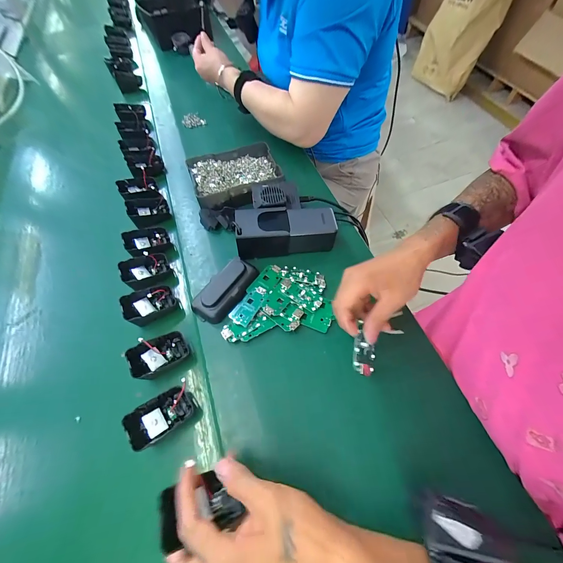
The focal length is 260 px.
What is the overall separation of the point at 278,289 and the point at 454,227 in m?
0.24

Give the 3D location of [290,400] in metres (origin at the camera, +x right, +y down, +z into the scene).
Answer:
(0.011, 0.152, 0.337)

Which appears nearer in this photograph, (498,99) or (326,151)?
(326,151)

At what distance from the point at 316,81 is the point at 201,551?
24.34 inches

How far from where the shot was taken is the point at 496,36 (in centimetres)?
161.9

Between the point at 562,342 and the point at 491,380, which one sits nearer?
the point at 562,342

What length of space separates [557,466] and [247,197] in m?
0.49

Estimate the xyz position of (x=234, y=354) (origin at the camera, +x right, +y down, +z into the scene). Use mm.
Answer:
(-63, 97, 354)

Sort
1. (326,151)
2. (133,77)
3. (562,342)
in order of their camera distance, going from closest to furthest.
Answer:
1. (562,342)
2. (326,151)
3. (133,77)

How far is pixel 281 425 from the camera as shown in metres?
0.32

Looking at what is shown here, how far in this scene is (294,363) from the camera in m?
0.35

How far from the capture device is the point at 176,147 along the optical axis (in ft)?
2.00

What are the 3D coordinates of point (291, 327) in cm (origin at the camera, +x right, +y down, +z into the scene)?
(1.4, 6.3, 36.1)

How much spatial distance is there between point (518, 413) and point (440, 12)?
2593 millimetres

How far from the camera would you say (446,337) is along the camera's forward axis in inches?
13.33

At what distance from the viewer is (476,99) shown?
189.3cm

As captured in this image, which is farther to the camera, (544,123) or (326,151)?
(326,151)

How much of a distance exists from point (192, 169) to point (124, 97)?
0.47 meters

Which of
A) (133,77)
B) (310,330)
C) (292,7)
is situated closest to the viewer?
(310,330)

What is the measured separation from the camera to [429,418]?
0.30m

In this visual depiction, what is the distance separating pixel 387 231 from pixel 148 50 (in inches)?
49.67

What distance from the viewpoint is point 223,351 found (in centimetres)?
35.3

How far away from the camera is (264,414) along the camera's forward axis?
0.33 m
